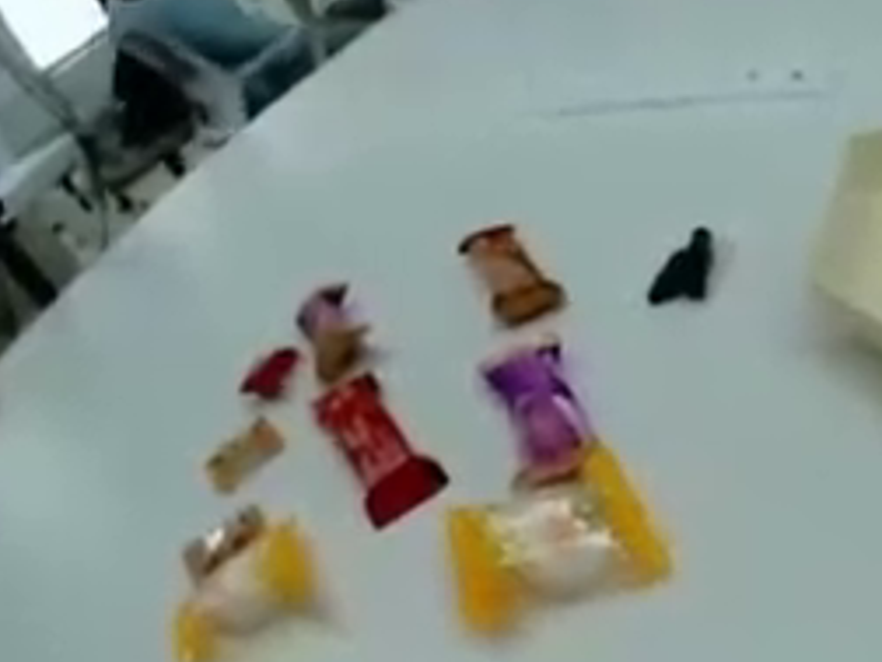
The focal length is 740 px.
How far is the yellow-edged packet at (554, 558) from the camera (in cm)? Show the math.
Actual size ≈ 4.0 cm
Edges: (526, 492), (572, 598)
Size in the image = √((572 − 526)² + (598 − 492)²) = 116 px
Depth = focal length × actual size / size in the image = 740 × 4.0 / 116 = 25.5 cm
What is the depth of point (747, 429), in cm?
25.1
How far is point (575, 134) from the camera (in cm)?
48.3
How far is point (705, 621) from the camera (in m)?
0.21
